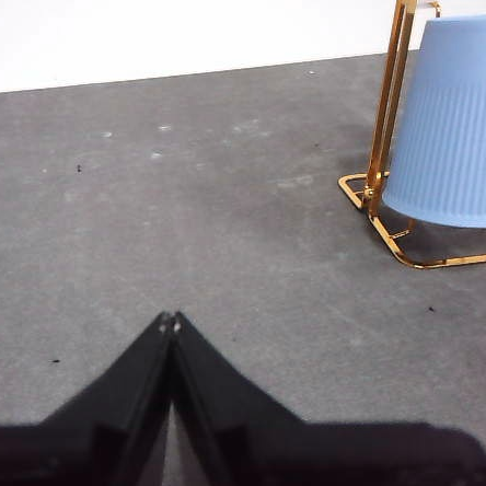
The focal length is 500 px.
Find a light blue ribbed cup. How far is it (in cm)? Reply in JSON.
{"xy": [450, 178], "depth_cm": 27.5}
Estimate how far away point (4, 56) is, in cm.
67.6
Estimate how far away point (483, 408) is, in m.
0.23
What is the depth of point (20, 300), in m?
0.32
